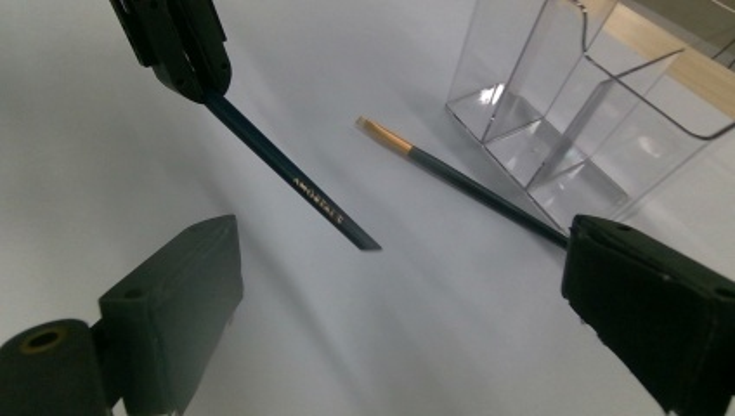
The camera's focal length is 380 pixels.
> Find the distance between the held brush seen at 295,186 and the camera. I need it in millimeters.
136 mm
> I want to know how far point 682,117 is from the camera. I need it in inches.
10.5 in
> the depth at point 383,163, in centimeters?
23.0 cm
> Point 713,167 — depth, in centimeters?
24.5 cm
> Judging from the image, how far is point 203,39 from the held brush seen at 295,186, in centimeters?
6.8 cm
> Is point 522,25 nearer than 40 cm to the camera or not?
yes
